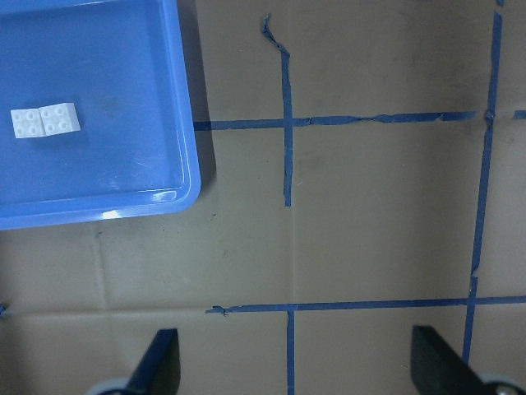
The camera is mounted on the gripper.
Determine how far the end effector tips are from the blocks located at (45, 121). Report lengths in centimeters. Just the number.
40.6
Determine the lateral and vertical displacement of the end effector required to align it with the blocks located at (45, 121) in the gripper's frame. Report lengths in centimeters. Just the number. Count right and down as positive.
(-26.3, -11.9)
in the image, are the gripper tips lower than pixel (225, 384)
no
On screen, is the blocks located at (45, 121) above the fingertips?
yes
